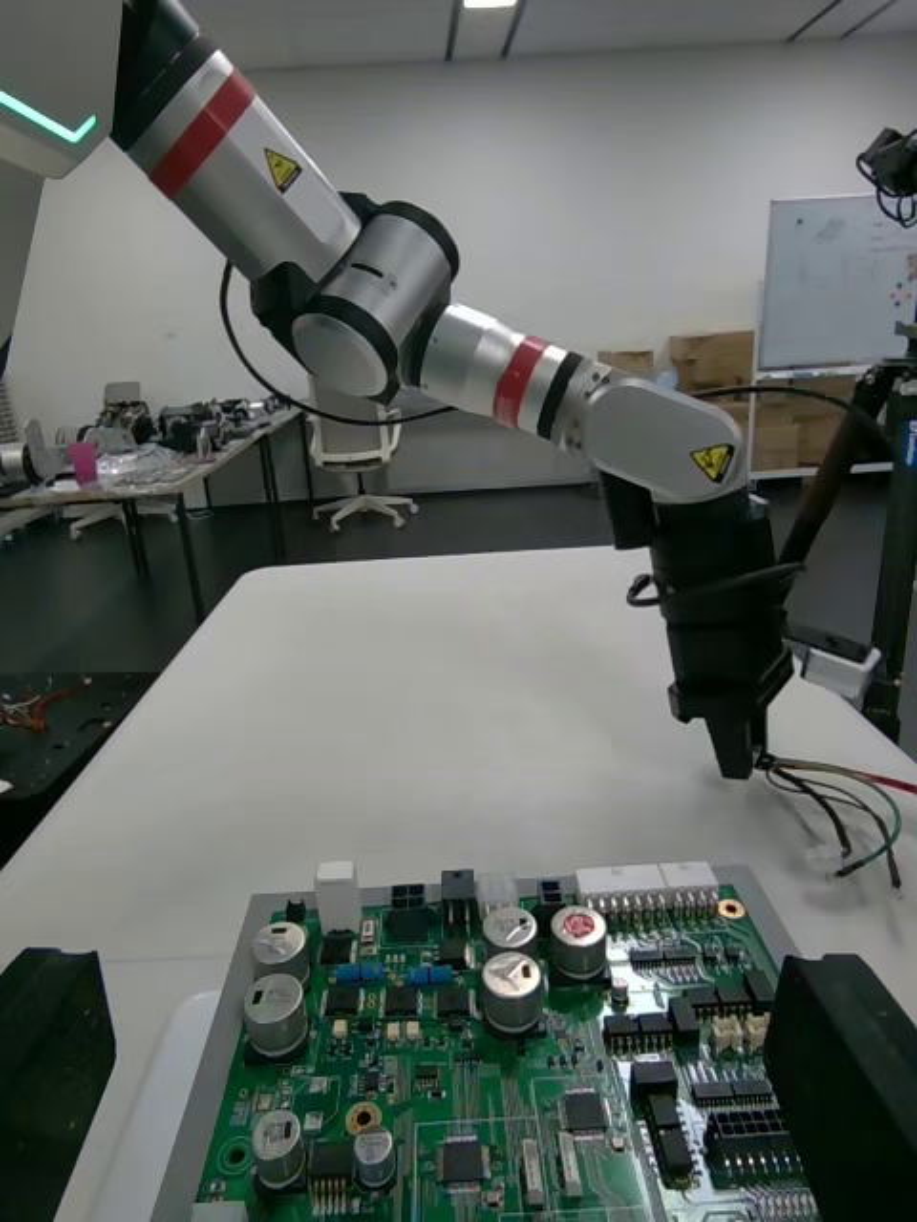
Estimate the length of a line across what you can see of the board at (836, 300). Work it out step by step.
Physical span ≈ 87.1 cm
Opposite edges: (836, 197), (836, 365)
Apparent span = 365 - 197 = 168 px
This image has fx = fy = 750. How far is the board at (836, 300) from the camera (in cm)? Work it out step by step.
Depth = focal length × physical span / apparent span = 750 × 87.1 / 168 = 388.8 cm
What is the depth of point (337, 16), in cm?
381.9
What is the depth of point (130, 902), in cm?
49.7
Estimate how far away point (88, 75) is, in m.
0.33
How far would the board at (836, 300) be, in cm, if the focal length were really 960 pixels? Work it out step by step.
Depth = focal length × physical span / apparent span = 960 × 87.1 / 168 = 497.7 cm
